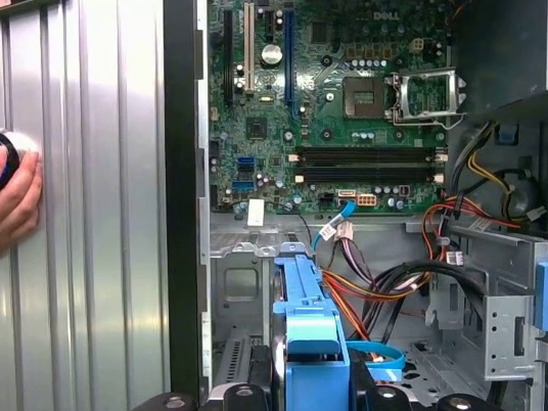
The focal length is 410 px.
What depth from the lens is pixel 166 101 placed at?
256 millimetres

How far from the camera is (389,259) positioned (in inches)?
17.02

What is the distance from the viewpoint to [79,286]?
43.7cm

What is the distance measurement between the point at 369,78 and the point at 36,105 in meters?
0.349

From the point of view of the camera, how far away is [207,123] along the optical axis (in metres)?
0.264

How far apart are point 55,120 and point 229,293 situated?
10.25 inches

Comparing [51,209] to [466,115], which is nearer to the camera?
[466,115]

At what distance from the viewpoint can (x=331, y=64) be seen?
0.410 m

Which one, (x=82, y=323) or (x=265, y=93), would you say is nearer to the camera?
(x=265, y=93)

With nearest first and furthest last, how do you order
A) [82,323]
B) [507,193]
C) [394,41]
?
[507,193] < [394,41] < [82,323]

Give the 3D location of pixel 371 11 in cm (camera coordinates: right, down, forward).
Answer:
(9.9, -19.7, 40.7)

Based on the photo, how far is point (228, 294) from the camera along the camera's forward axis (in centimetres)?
43.4

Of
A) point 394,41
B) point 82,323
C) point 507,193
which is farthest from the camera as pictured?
point 82,323

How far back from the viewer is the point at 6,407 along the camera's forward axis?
44.2 centimetres

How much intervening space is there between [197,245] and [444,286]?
246mm

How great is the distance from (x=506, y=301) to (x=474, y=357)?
110 mm

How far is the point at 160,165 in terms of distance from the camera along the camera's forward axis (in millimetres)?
431

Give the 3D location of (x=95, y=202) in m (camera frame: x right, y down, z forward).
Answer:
(-0.190, -0.003, 0.434)

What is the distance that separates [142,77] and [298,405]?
0.388 metres

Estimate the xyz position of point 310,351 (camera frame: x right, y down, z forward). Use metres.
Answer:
(0.012, 0.047, 0.130)

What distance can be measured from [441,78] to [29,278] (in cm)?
48.2

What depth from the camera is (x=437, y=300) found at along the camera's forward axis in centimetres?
38.0
